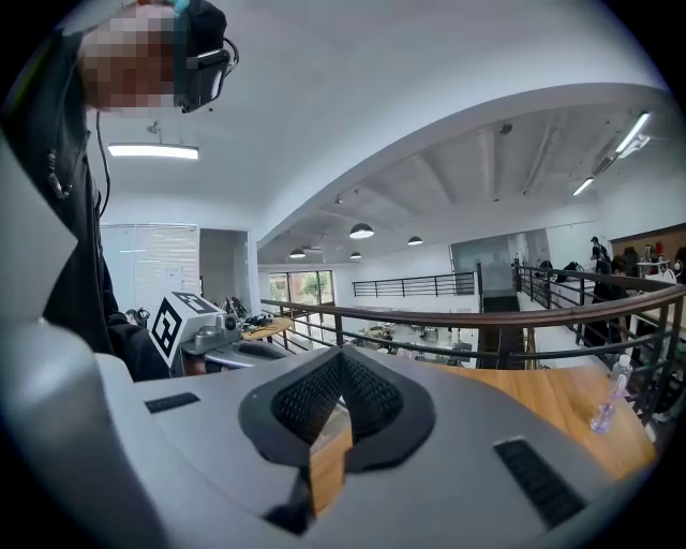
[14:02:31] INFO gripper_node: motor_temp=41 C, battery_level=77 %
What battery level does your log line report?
77%

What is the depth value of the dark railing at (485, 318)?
0.63 meters

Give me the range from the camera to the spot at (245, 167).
2.52 meters

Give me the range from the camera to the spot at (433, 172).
3.30 meters

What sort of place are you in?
You're on the upper level of a bright, white-walled indoor space that looks like a workshop or office.

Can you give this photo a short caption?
Gripper view from an indoor mezzanine

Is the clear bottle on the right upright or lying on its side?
The clear bottle is standing upright.

